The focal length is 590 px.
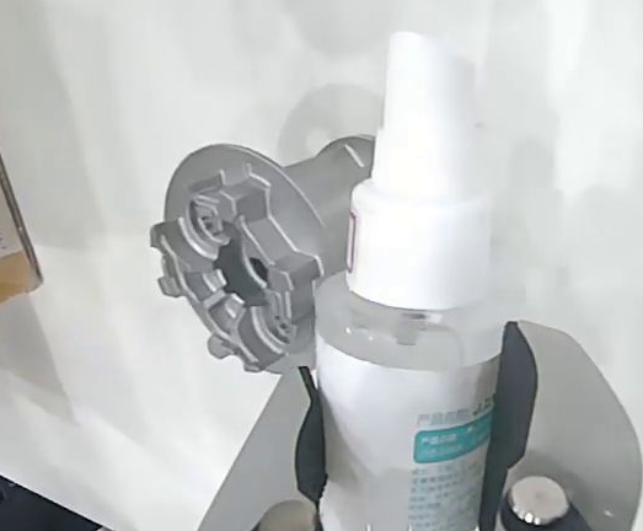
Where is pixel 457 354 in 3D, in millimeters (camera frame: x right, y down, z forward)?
(22, 16, 97)

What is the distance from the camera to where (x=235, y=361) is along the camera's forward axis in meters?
0.264

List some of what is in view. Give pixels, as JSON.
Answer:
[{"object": "clear spray bottle", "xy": [400, 481]}]

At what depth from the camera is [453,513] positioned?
0.105 m

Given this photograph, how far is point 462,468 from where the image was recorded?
0.337 ft

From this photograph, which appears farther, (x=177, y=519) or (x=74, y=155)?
(x=177, y=519)

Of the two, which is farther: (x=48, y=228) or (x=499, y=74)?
(x=48, y=228)

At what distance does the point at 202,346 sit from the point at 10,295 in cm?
12.2

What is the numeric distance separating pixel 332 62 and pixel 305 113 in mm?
19

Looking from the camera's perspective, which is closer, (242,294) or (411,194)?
(411,194)

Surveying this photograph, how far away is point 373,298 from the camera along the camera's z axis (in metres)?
0.099

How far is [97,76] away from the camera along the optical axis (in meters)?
0.246

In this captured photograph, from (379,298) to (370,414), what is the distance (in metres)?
0.020

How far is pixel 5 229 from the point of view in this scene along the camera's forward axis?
323mm

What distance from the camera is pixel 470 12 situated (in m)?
0.148

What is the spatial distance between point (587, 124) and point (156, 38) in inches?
5.81

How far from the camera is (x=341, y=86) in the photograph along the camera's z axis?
18.0 centimetres

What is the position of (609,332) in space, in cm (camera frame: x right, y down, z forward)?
(7.7, 1.9, 15.2)
